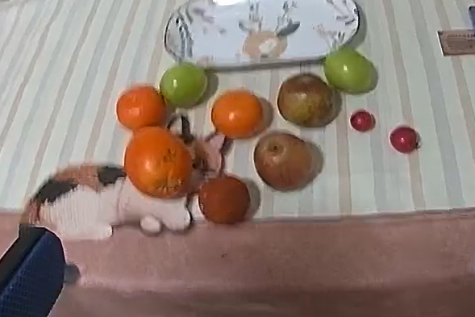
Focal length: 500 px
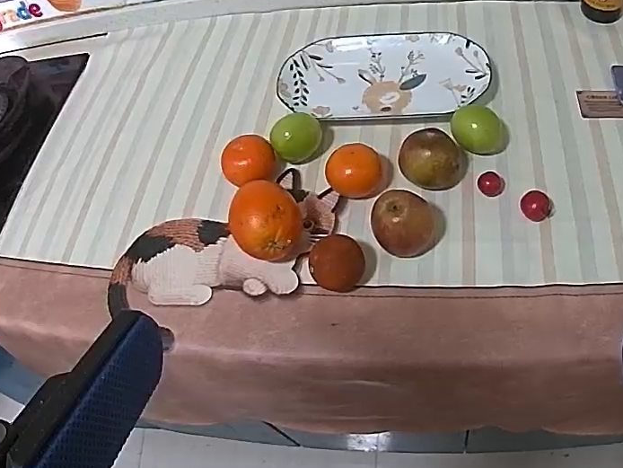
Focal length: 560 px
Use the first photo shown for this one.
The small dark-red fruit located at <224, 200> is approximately 0.055m in width.
